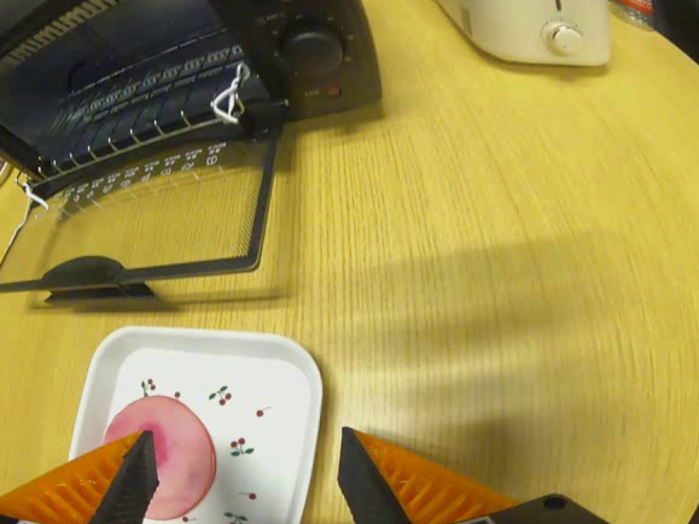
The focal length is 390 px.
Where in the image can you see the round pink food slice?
(175, 453)

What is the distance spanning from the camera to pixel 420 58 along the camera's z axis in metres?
0.29

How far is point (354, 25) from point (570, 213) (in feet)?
0.56

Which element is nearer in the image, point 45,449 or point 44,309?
point 45,449

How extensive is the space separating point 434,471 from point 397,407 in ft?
0.19

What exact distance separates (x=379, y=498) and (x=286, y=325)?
0.12 meters

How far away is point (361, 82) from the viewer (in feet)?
0.78

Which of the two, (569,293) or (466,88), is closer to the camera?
(569,293)

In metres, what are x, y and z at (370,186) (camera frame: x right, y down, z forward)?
(0.014, -0.052, 0.231)

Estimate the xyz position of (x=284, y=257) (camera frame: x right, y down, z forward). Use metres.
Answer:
(-0.036, -0.003, 0.216)

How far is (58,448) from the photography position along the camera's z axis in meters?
0.17

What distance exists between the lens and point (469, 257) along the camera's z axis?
196 mm

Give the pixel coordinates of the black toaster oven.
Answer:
(175, 35)

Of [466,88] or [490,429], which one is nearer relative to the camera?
[490,429]

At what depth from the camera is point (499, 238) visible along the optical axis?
197mm

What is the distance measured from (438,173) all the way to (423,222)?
0.140 feet

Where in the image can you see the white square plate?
(266, 379)

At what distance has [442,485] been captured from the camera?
0.10m

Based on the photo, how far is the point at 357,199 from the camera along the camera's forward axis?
22.7 cm

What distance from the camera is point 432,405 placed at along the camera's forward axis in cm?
16.1
